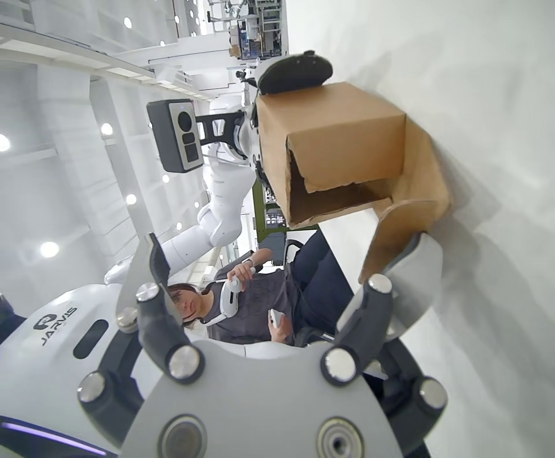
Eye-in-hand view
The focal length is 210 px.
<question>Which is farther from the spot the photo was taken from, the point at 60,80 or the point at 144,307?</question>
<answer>the point at 60,80</answer>
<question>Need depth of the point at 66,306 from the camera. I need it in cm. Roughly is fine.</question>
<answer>33 centimetres</answer>
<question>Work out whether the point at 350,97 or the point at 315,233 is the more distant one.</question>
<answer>the point at 315,233</answer>
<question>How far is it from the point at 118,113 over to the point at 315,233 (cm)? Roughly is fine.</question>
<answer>583 centimetres</answer>
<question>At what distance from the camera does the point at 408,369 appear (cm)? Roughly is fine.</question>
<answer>7 centimetres</answer>
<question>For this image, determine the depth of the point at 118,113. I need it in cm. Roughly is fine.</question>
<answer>458 centimetres</answer>
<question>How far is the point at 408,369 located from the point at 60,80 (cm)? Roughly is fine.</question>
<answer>595 centimetres</answer>
